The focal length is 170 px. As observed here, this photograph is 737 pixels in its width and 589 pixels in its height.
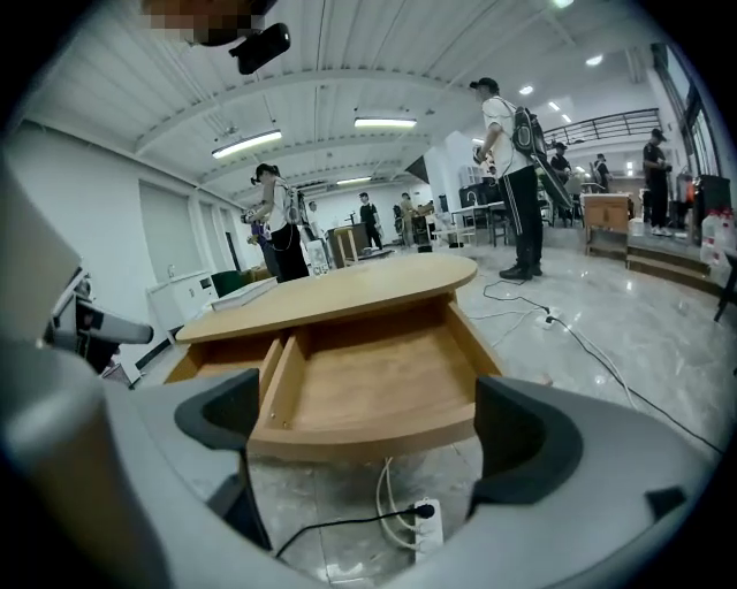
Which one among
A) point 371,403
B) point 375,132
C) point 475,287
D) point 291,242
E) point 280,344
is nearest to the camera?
point 371,403

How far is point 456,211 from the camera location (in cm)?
334.0

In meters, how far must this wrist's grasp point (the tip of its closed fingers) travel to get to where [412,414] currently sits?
0.182

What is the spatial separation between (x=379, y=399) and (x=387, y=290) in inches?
8.09

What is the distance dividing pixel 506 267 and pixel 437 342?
1.934 meters

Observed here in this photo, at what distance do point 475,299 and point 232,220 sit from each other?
20.363 ft

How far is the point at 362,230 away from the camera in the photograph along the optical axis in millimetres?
2078

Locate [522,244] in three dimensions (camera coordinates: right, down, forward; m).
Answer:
(1.341, -0.395, 1.179)

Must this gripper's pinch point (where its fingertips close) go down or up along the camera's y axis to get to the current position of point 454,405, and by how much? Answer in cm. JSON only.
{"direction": "down", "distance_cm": 11.6}

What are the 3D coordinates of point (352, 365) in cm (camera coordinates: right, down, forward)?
(-2.7, 14.8, 32.6)

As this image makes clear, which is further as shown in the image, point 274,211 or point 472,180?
point 472,180

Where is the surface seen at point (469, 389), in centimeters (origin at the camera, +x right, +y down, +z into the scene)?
(16.0, 15.5, 22.6)

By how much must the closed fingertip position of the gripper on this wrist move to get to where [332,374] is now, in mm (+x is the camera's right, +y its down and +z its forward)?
(-59, 109, 206)

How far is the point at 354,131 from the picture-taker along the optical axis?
291.3cm

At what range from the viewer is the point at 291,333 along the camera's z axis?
0.350m

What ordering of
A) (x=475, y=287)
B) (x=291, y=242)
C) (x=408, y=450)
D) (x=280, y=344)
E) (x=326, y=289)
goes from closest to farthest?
1. (x=408, y=450)
2. (x=280, y=344)
3. (x=326, y=289)
4. (x=475, y=287)
5. (x=291, y=242)

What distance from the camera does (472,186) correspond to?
3182mm

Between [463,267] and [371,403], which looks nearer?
[371,403]

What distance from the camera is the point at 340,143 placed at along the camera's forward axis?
311.6 centimetres

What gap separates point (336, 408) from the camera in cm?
24.5

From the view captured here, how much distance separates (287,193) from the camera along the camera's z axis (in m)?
1.550

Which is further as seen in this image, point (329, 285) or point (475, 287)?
point (475, 287)

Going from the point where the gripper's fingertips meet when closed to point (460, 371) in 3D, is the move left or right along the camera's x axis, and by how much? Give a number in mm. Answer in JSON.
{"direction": "right", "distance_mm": 167}

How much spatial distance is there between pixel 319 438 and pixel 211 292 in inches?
128.99

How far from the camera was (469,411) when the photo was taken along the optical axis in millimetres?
142

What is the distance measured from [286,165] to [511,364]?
5.301m

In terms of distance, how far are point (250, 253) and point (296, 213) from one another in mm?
4683
